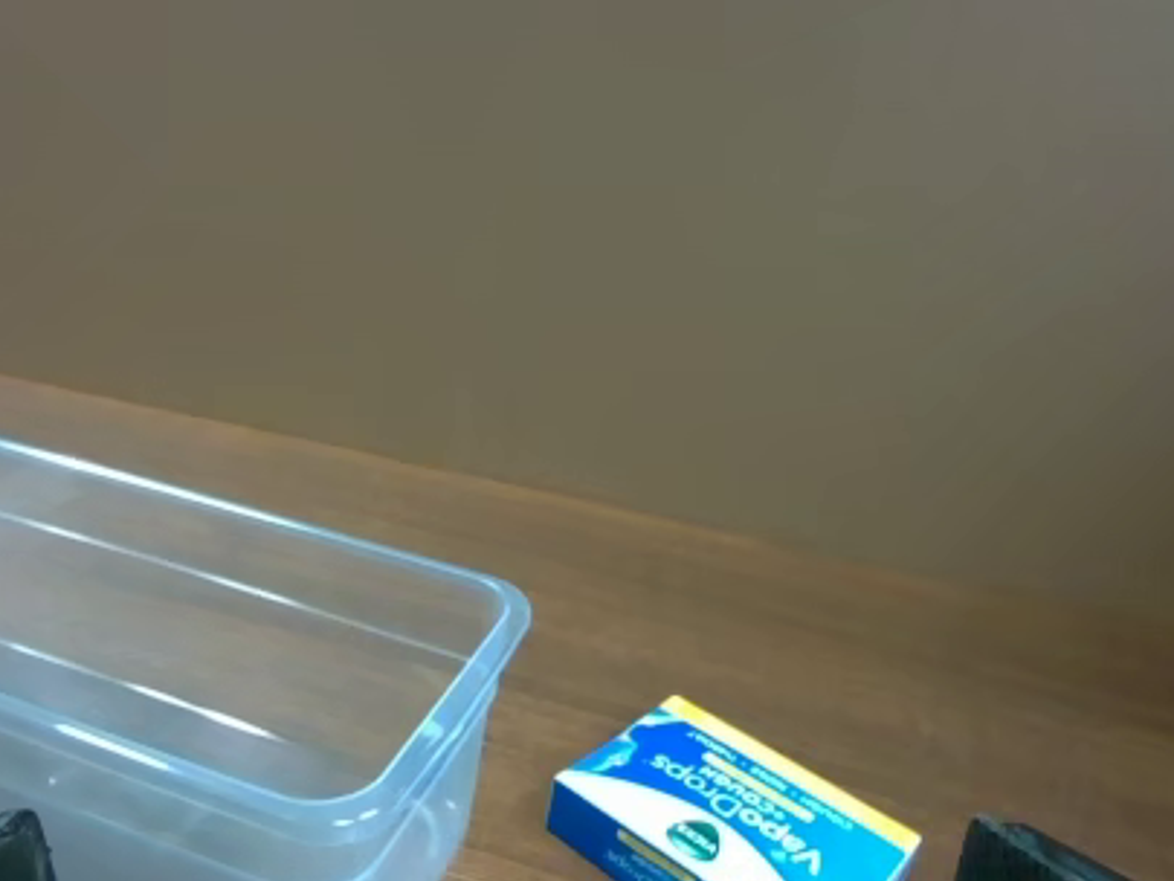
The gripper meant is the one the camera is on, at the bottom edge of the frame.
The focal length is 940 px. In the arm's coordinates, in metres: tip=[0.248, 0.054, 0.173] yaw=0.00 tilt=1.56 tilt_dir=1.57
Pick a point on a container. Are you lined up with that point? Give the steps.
Container: at (169, 667)
Going straight down, the gripper lands: below the picture
Offset right in the picture ≈ -0.135 m
Offset up in the picture ≈ 0.261 m
Picture right, in the arm's axes = (cos(yaw), sin(yaw)) = (cos(0.00), sin(0.00)) = (1.000, 0.000)
Picture up, in the arm's axes = (-sin(yaw), cos(yaw)) = (0.000, 1.000)
Move = offset right × picture right + offset up × picture up = -0.135 × (1.000, 0.000) + 0.261 × (0.000, 1.000) = (-0.135, 0.261) m
Goal = tip + move = (0.248, 0.054) + (-0.135, 0.261) = (0.113, 0.315) m
Distance to move = √((-0.135)² + 0.261²) = 0.294 m
Lined up (within 0.02 m)? 0.294 ≥ 0.02, so no
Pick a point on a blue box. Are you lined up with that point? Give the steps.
Blue box: at (743, 844)
Going straight down, the gripper lands: below the picture
Offset right in the picture ≈ 0.094 m
Offset up in the picture ≈ 0.180 m
Picture right, in the arm's axes = (cos(yaw), sin(yaw)) = (cos(0.00), sin(0.00)) = (1.000, 0.000)
Picture up, in the arm's axes = (-sin(yaw), cos(yaw)) = (0.000, 1.000)
Move = offset right × picture right + offset up × picture up = 0.094 × (1.000, 0.000) + 0.180 × (0.000, 1.000) = (0.094, 0.180) m
Goal = tip + move = (0.248, 0.054) + (0.094, 0.180) = (0.342, 0.234) m
Distance to move = √(0.094² + 0.180²) = 0.203 m
Lined up (within 0.02 m)? 0.203 ≥ 0.02, so no
